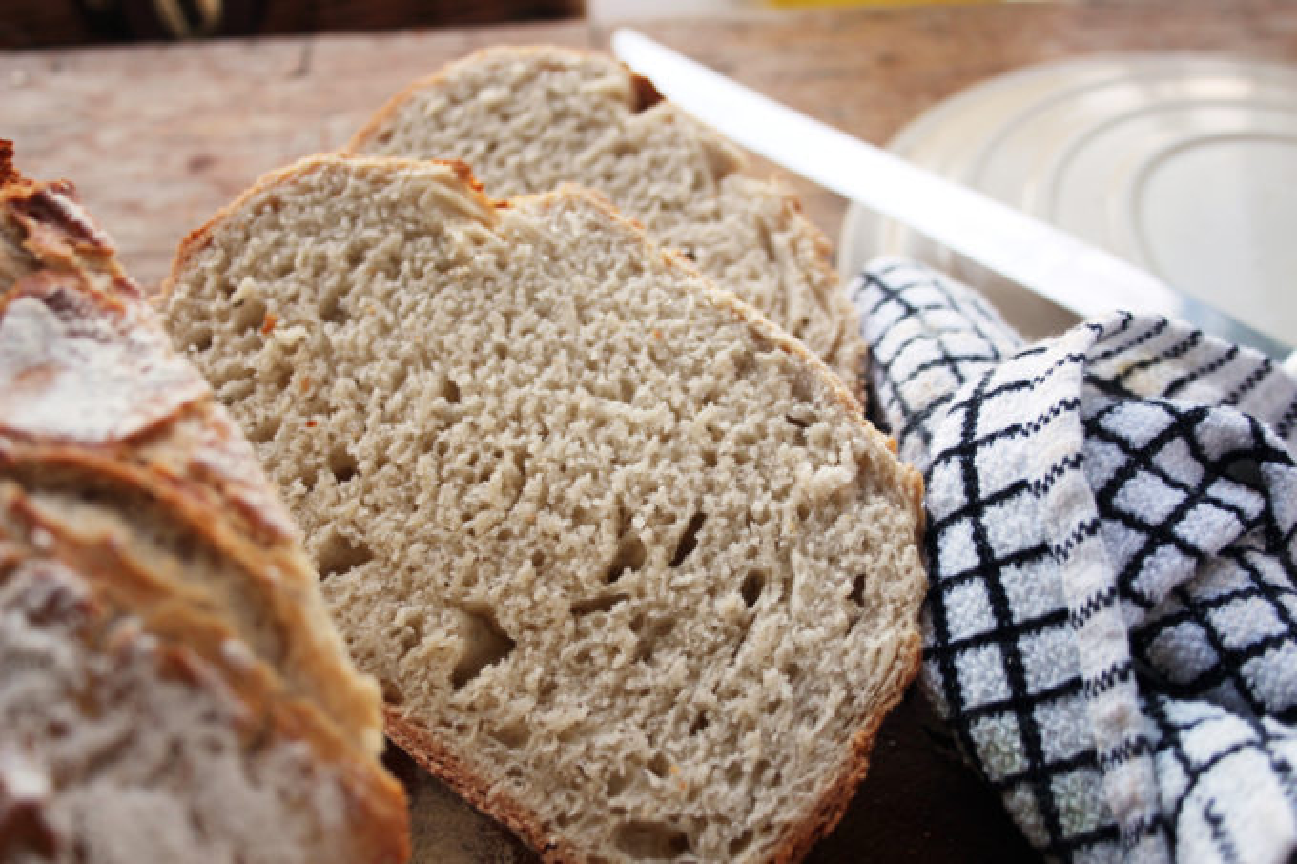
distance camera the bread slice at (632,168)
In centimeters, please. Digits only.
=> 36.6
